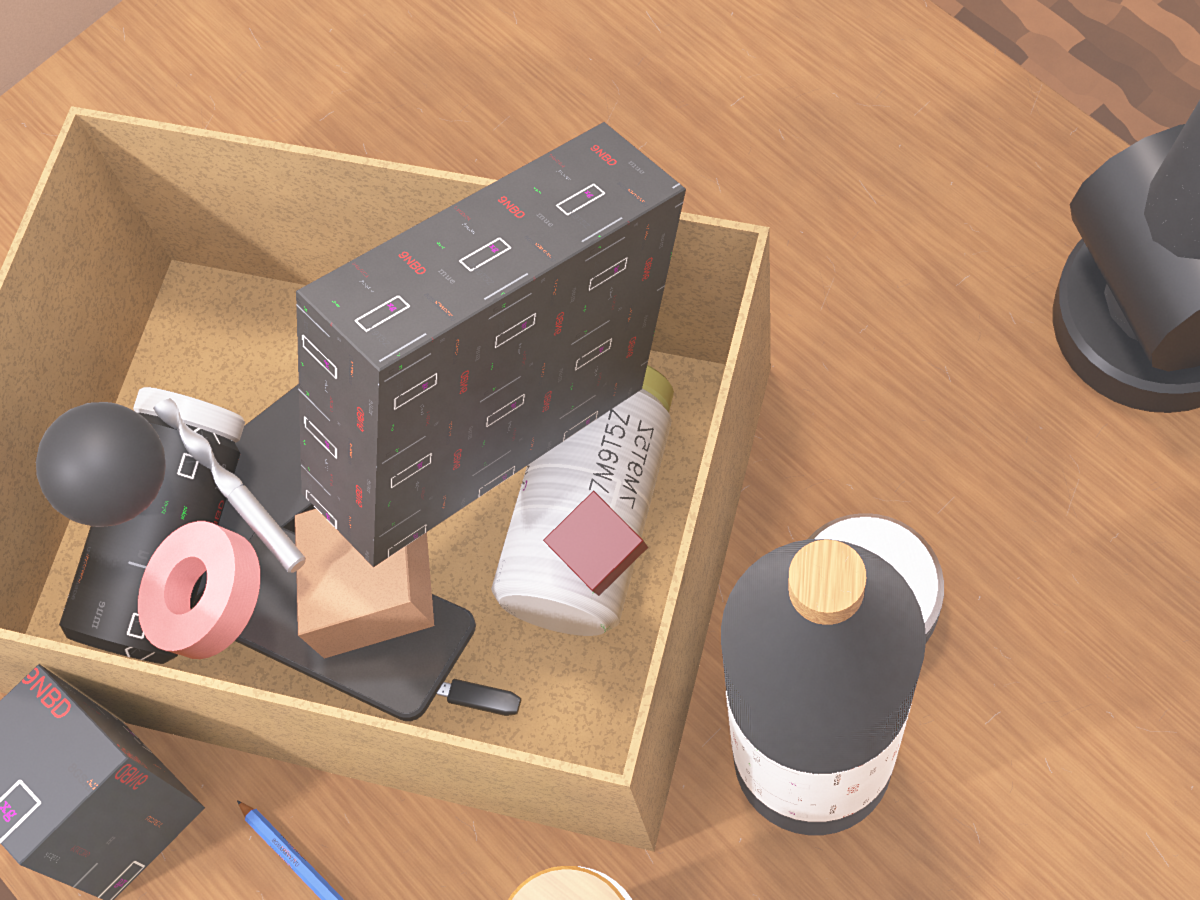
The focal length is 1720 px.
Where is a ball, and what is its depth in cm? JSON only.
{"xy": [100, 464], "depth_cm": 88.9}
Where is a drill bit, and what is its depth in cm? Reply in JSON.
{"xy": [234, 490], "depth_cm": 93.1}
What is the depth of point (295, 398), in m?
1.042
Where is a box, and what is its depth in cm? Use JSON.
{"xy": [357, 591], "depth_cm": 92.7}
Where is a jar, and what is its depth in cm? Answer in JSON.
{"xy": [559, 487], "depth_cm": 95.2}
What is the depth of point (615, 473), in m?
0.957
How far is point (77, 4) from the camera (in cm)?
118.2
